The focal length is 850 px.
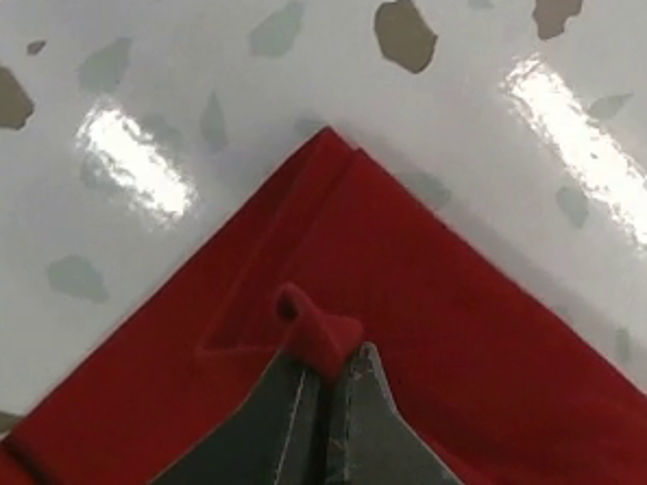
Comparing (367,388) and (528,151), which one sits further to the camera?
(528,151)

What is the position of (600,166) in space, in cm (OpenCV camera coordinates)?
(7.2, -2.0, 21.6)

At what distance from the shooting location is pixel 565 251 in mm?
221

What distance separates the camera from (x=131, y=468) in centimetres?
23.7

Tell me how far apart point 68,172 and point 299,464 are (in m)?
0.155

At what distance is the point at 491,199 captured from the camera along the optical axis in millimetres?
220

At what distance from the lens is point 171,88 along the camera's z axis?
0.719 ft

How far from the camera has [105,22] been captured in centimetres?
21.7

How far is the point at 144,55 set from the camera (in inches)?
8.58

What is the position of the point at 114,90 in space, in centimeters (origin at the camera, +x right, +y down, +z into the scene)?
(-5.3, -3.9, 22.0)

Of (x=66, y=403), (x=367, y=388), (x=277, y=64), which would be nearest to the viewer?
(x=367, y=388)

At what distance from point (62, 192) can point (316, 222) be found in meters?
0.068

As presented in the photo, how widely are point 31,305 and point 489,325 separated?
0.403 ft

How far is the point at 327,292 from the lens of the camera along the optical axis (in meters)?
0.223

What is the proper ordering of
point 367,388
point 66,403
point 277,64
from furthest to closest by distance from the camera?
point 66,403 → point 277,64 → point 367,388

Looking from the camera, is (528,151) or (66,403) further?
(66,403)

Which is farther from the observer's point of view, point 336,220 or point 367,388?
point 336,220

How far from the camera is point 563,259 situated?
22.2 cm

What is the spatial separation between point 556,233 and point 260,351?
0.276ft

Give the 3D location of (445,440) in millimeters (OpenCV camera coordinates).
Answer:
(33, 54, 230)

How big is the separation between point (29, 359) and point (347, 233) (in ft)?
0.311

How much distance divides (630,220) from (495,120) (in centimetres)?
4.5

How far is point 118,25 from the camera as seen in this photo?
0.217 meters
